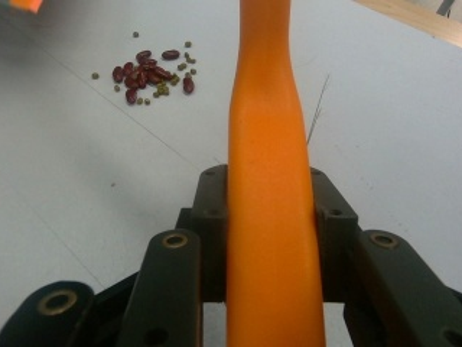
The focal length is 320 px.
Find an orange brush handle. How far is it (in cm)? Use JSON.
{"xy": [273, 289], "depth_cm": 7.2}
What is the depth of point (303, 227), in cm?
7.9
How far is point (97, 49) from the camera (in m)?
0.285
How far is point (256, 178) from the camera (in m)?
0.087
